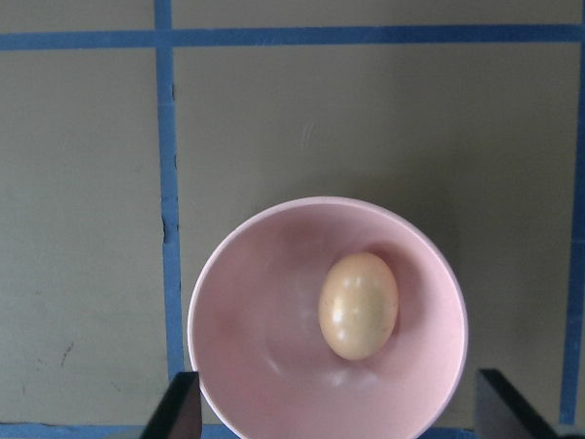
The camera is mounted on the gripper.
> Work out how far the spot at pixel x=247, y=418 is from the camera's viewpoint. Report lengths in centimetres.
22.6 cm
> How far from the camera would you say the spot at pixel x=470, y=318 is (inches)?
10.4 in
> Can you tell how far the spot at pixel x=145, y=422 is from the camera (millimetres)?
283 mm
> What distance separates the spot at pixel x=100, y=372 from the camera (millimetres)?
280 mm
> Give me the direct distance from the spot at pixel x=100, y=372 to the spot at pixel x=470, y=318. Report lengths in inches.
9.0 in
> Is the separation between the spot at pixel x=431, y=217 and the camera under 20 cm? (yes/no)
no
